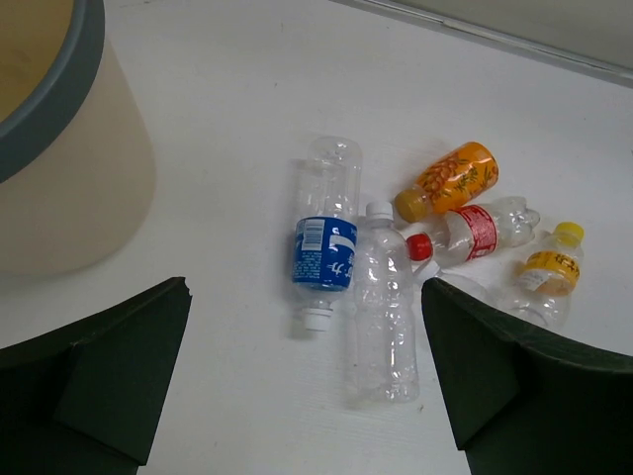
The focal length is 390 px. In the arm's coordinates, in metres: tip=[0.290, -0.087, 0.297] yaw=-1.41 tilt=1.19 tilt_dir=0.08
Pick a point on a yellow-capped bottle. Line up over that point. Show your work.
Yellow-capped bottle: at (537, 299)
Spot straight below the gripper: (268, 333)
Error right in the image ≈ 0.289 m
Error up in the image ≈ 0.033 m
Image right, in the arm's axes = (cos(yaw), sin(yaw)) = (cos(-1.41), sin(-1.41)) = (0.160, -0.987)
Image up, in the arm's axes = (-sin(yaw), cos(yaw)) = (0.987, 0.160)
Move = error right × image right + error up × image up = 0.289 × (0.160, -0.987) + 0.033 × (0.987, 0.160) = (0.079, -0.280) m
New position = tip + move = (0.290, -0.087) + (0.079, -0.280) = (0.369, -0.367) m
Distance to move = √(0.079² + (-0.280)²) = 0.291 m
Lined up before moving (within 0.02 m)? 0.291 ≥ 0.02, so no
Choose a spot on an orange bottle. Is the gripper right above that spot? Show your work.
Orange bottle: at (465, 172)
Spot straight below the gripper: (268, 333)
Error right in the image ≈ 0.214 m
Error up in the image ≈ 0.174 m
Image right, in the arm's axes = (cos(yaw), sin(yaw)) = (cos(-1.41), sin(-1.41)) = (0.160, -0.987)
Image up, in the arm's axes = (-sin(yaw), cos(yaw)) = (0.987, 0.160)
Move = error right × image right + error up × image up = 0.214 × (0.160, -0.987) + 0.174 × (0.987, 0.160) = (0.206, -0.183) m
New position = tip + move = (0.290, -0.087) + (0.206, -0.183) = (0.496, -0.270) m
Distance to move = √(0.206² + (-0.183)²) = 0.276 m
Lined up (within 0.02 m)? 0.276 ≥ 0.02, so no
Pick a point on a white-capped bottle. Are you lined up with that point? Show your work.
White-capped bottle: at (330, 170)
Spot straight below the gripper: (268, 333)
Error right in the image ≈ 0.063 m
Error up in the image ≈ 0.177 m
Image right, in the arm's axes = (cos(yaw), sin(yaw)) = (cos(-1.41), sin(-1.41)) = (0.160, -0.987)
Image up, in the arm's axes = (-sin(yaw), cos(yaw)) = (0.987, 0.160)
Move = error right × image right + error up × image up = 0.063 × (0.160, -0.987) + 0.177 × (0.987, 0.160) = (0.185, -0.034) m
New position = tip + move = (0.290, -0.087) + (0.185, -0.034) = (0.475, -0.121) m
Distance to move = √(0.185² + (-0.034)²) = 0.188 m
Lined up (within 0.02 m)? 0.188 ≥ 0.02, so no
